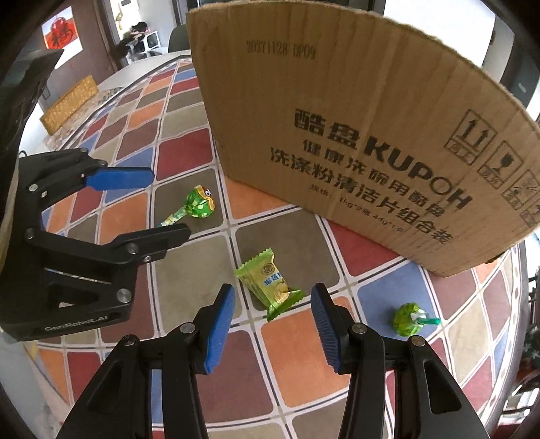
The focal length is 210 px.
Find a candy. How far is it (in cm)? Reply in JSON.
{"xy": [259, 273], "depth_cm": 13.7}
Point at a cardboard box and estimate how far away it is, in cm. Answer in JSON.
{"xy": [346, 113], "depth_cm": 7.8}
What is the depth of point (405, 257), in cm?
15.2
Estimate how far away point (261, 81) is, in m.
0.08
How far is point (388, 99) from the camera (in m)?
0.06
